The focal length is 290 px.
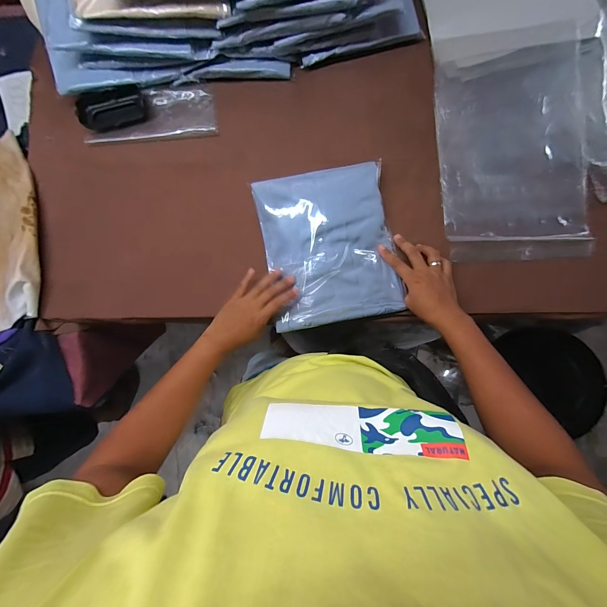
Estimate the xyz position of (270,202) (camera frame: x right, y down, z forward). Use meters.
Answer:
(-0.054, -0.166, 0.473)

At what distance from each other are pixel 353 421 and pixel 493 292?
1.286 feet

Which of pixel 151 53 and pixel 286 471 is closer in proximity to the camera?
pixel 286 471

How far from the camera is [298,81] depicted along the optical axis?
0.52 meters

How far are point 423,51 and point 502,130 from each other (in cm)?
20.0

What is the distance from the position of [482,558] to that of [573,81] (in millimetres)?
705

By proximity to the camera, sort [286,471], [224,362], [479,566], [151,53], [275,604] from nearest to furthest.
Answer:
[275,604] → [479,566] → [286,471] → [151,53] → [224,362]

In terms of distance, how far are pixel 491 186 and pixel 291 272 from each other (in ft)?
1.24

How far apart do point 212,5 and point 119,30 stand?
150mm

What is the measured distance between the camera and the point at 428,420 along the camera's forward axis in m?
0.23

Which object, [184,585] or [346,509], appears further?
[346,509]

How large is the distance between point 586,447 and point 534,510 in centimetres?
159.8

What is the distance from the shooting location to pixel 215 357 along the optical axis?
1.396 feet

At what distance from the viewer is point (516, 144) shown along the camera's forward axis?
49.3 centimetres

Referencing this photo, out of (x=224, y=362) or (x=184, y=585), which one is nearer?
(x=184, y=585)

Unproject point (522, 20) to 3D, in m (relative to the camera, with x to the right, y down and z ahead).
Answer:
(0.390, -0.504, 0.513)

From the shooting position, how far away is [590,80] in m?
0.48

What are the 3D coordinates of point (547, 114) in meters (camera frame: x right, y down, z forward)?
(0.413, -0.319, 0.486)

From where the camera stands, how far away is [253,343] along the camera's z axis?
133.0cm

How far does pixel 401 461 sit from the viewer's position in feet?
0.67

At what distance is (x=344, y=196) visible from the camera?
46.8 centimetres

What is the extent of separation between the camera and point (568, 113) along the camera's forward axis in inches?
19.03

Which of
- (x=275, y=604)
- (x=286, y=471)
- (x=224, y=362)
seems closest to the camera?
(x=275, y=604)
